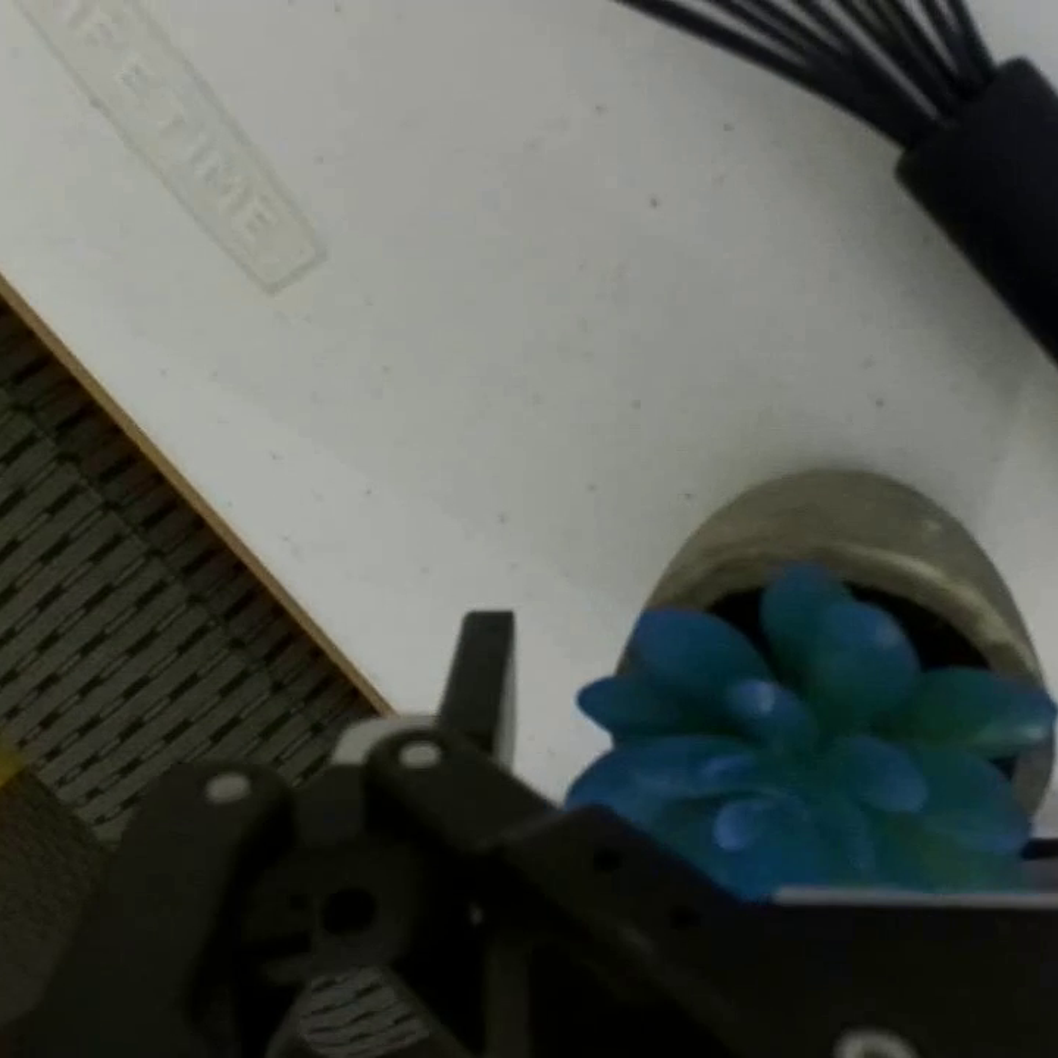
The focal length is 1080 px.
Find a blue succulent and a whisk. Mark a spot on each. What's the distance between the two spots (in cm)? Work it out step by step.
Blue succulent: pixel (803, 758), depth ≈ 13.9 cm
Whisk: pixel (1011, 178), depth ≈ 14.6 cm
Gap across the image ≈ 8.3 cm
Depth gap = 14.6 − 13.9 = 0.7 cm
Total distance = √(gap across the image² + depth gap²) = √(8.3² + 0.7²) = 8.3 cm
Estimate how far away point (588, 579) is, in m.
0.21
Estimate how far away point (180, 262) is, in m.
0.20
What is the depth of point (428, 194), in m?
0.19
